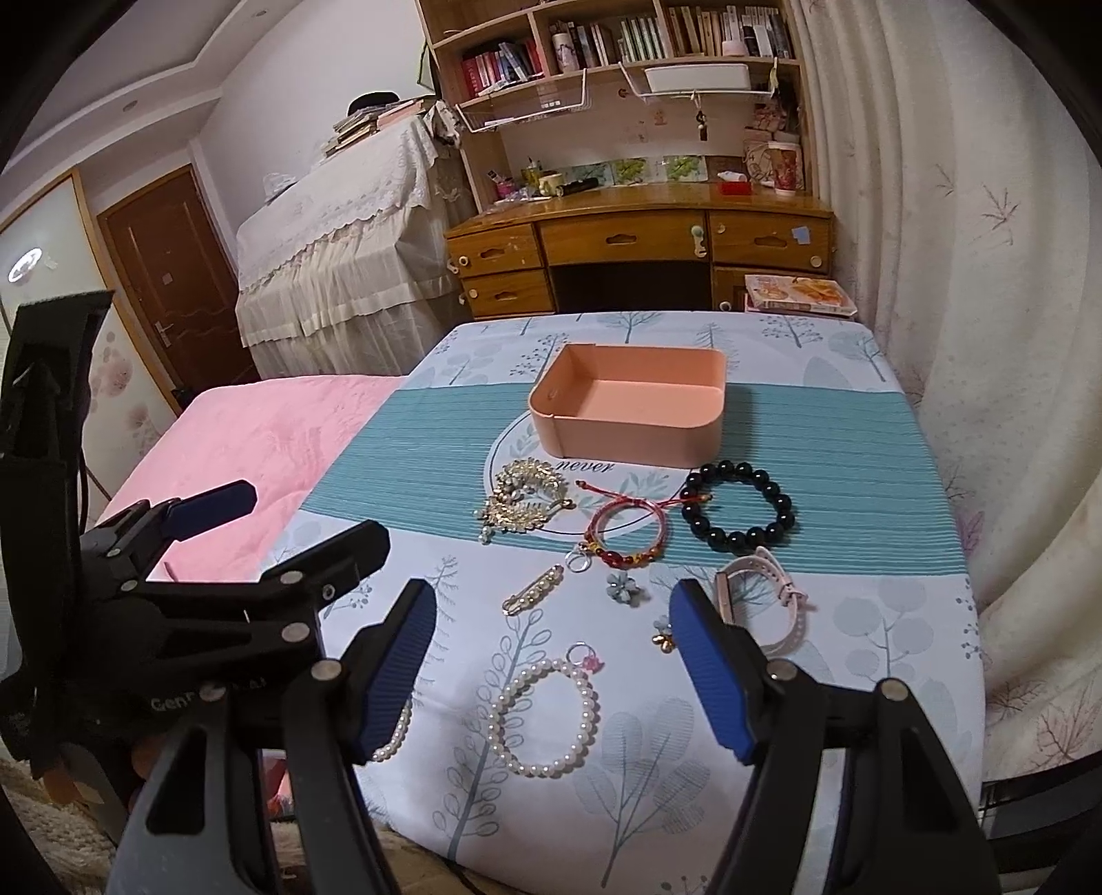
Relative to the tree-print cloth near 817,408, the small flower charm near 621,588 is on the left in the image.
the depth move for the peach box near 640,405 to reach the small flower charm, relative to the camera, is closer
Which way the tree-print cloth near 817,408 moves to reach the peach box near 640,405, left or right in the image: left.
